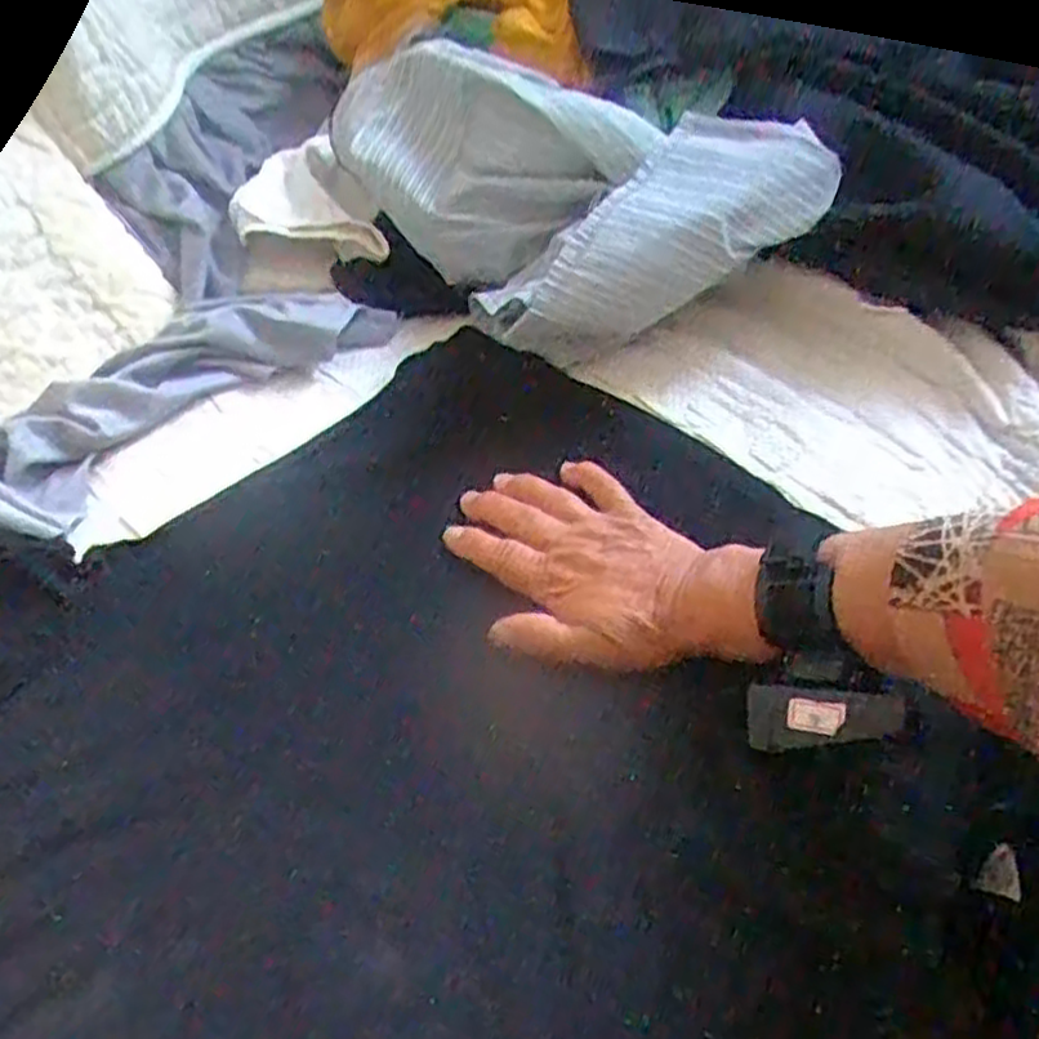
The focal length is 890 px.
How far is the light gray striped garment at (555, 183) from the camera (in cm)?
59.1
